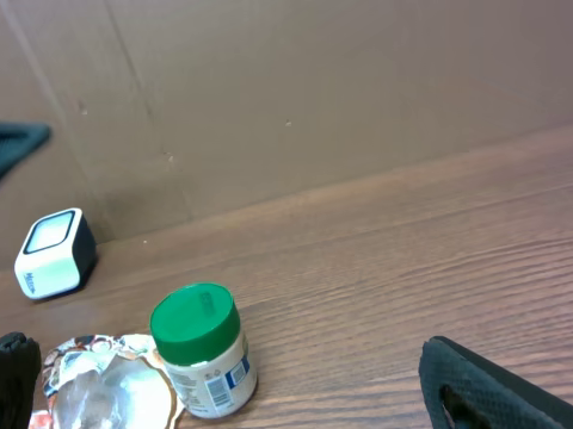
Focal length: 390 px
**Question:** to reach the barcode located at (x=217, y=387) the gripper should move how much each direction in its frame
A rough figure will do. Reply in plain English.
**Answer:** Shift 14 mm left, 161 mm down and 130 mm forward.

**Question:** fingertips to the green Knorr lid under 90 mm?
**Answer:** No.

